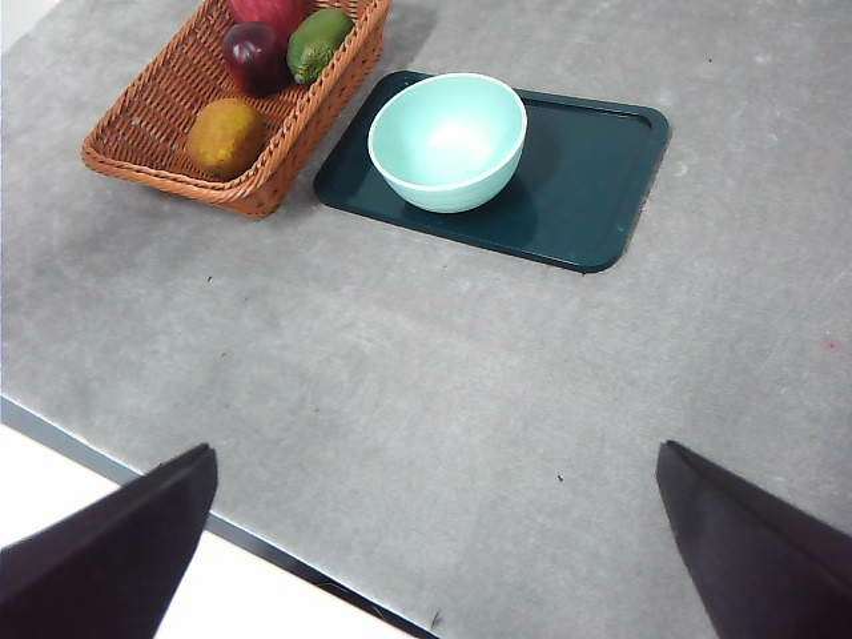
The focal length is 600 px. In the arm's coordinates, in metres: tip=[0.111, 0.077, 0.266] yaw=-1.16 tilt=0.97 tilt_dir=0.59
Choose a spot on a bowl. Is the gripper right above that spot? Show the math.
Bowl: pixel (445, 140)
Where the gripper would land: (547, 620)
Offset right in the image ≈ -0.049 m
Offset up in the image ≈ 0.352 m
Image right, in the arm's axes = (cos(yaw), sin(yaw)) = (cos(-1.16), sin(-1.16)) = (0.399, -0.917)
Image up, in the arm's axes = (-sin(yaw), cos(yaw)) = (0.917, 0.399)
Move = offset right × image right + offset up × image up = -0.049 × (0.399, -0.917) + 0.352 × (0.917, 0.399) = (0.303, 0.185) m
New position = tip + move = (0.111, 0.077) + (0.303, 0.185) = (0.414, 0.262) m
Distance to move = √(0.303² + 0.185²) = 0.355 m
Lined up (within 0.02 m)? 0.355 ≥ 0.02, so no
